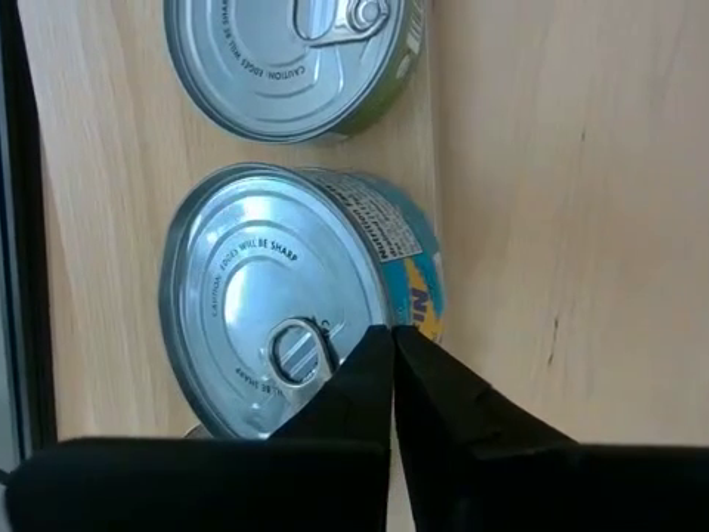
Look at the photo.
<question>Give me the range from the camera to the spot at (250, 86).</question>
<answer>I'd estimate 15.8 cm.</answer>
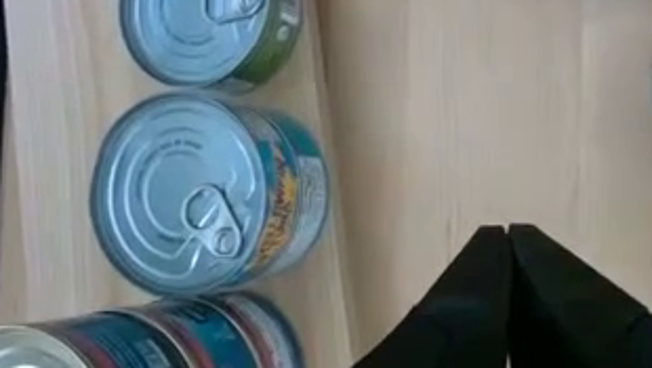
<question>Give me the range from the camera to the spot at (257, 358).</question>
<answer>I'd estimate 30.7 cm.</answer>
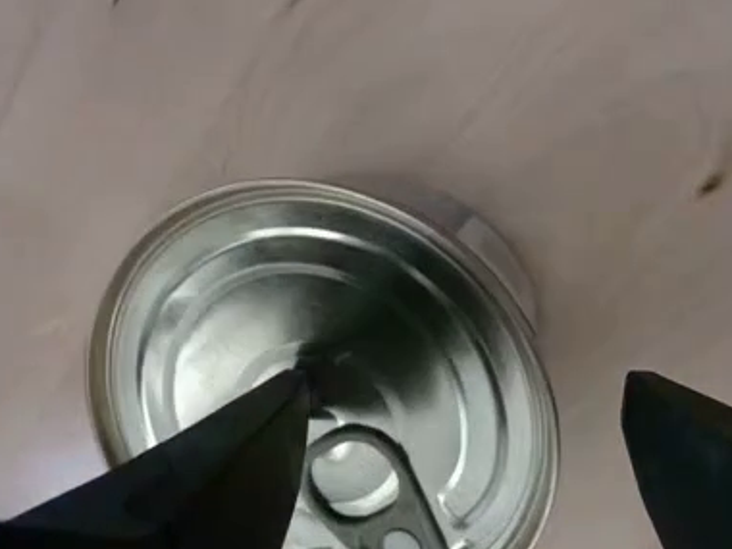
<question>Give me the range from the camera to the spot at (18, 39).</question>
<answer>I'd estimate 15.9 cm.</answer>
